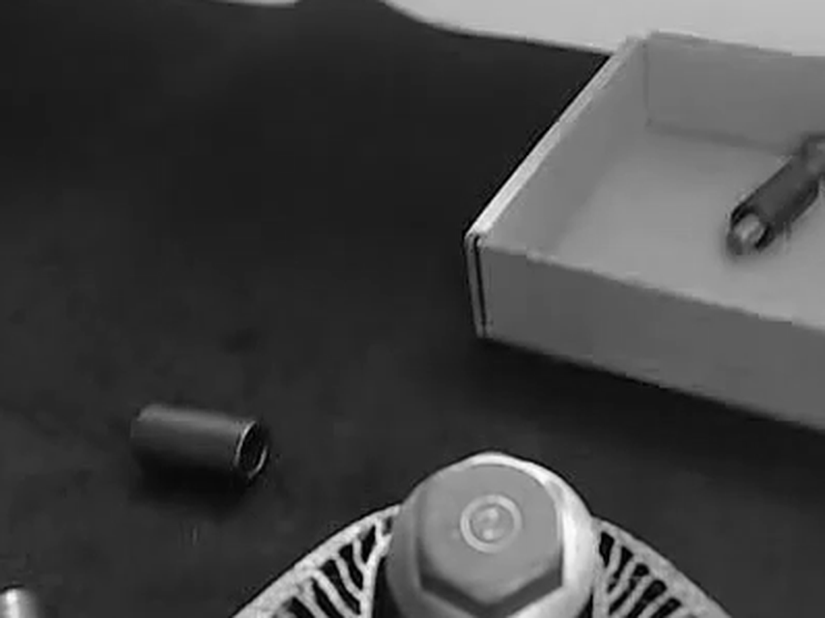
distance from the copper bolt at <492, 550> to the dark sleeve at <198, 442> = 7 in
